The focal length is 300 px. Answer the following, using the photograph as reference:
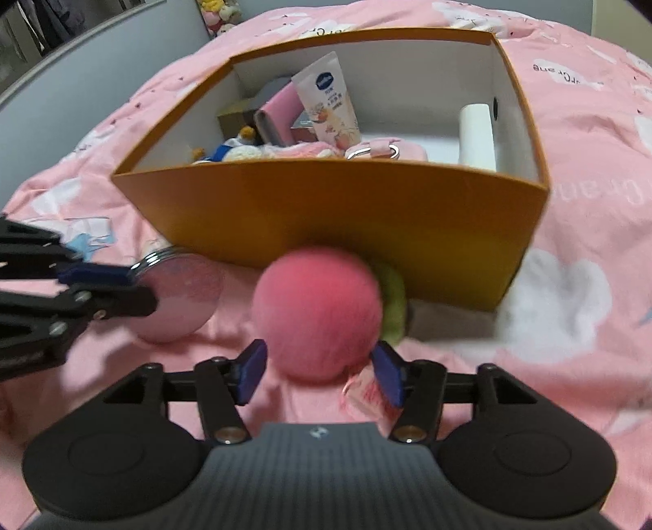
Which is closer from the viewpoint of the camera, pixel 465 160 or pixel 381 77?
pixel 465 160

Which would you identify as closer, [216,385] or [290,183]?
[216,385]

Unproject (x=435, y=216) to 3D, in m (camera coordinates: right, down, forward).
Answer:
(0.049, -0.025, 0.124)

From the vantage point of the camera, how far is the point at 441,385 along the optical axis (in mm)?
79

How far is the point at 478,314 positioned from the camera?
0.590 feet

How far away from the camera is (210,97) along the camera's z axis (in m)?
0.277

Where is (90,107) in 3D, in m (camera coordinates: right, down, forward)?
(-1.165, -0.843, 1.024)

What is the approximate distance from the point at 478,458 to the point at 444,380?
0.126 feet

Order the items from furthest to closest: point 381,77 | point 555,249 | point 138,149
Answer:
1. point 381,77
2. point 138,149
3. point 555,249

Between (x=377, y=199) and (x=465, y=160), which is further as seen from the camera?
(x=465, y=160)

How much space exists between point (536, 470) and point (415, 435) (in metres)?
0.028

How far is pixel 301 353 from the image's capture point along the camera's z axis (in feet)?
0.427

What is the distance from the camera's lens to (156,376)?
0.253ft

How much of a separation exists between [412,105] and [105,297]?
31.8 centimetres

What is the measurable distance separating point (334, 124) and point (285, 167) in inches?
5.12

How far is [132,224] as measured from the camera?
0.283m

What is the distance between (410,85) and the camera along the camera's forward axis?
10.09 inches

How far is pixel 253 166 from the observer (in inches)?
5.32

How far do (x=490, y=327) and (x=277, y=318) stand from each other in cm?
13.5

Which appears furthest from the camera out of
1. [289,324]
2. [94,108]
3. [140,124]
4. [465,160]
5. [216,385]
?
[94,108]

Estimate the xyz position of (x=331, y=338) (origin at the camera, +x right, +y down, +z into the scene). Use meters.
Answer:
(0.004, 0.027, 0.127)

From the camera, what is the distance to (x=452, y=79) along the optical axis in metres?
0.232

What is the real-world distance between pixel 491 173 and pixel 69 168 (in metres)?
0.539
